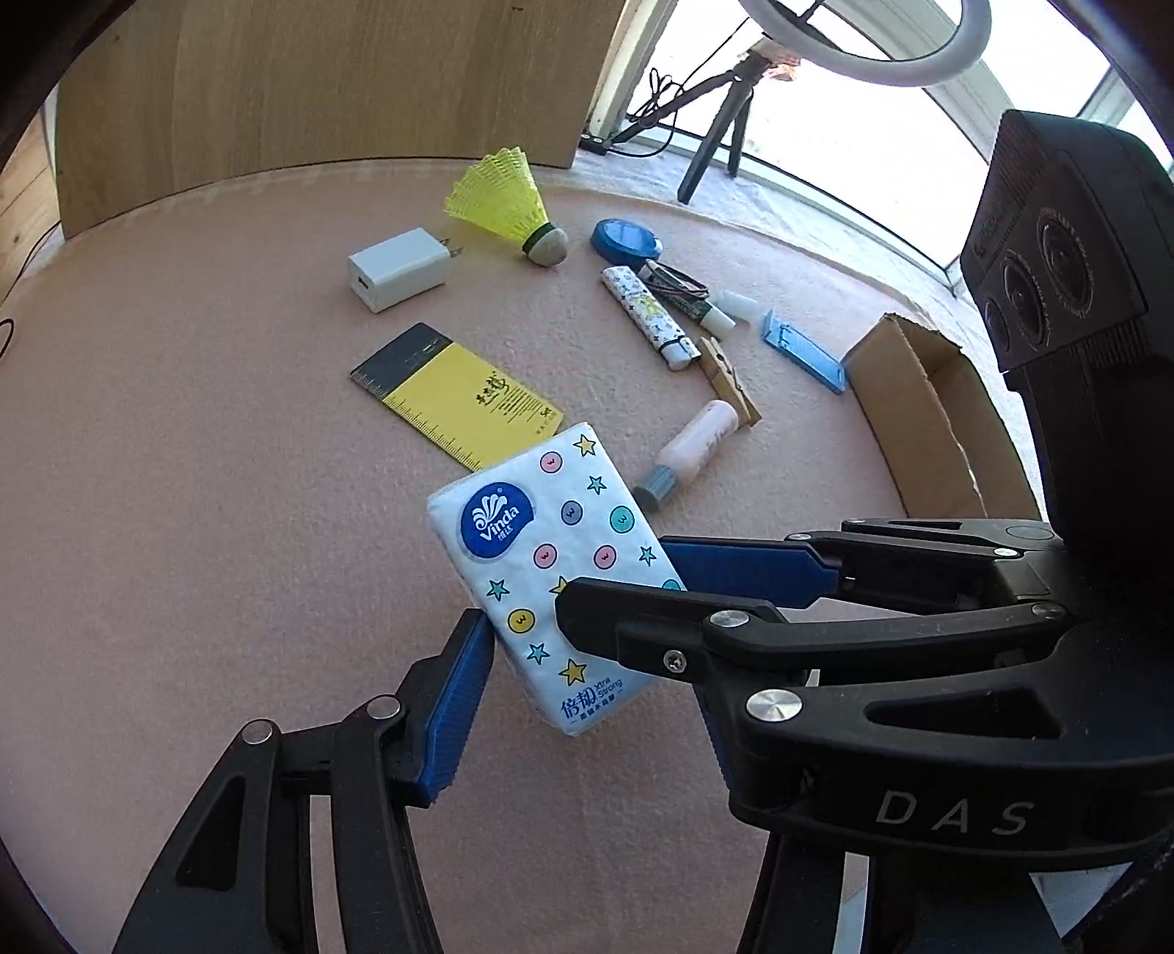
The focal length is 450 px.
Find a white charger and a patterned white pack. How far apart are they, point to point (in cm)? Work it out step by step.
White charger: pixel (409, 263), depth ≈ 19.4 cm
Patterned white pack: pixel (536, 521), depth ≈ 11.4 cm
Difference in the image plane ≈ 14.8 cm
Depth difference = 19.4 − 11.4 = 8.0 cm
Distance = √(difference in the image plane² + depth difference²) = √(14.8² + 8.0²) = 16.8 cm
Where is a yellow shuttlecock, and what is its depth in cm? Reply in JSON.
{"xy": [495, 197], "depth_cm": 22.0}
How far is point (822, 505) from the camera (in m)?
0.241
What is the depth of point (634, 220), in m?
0.313
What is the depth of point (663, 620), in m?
0.089
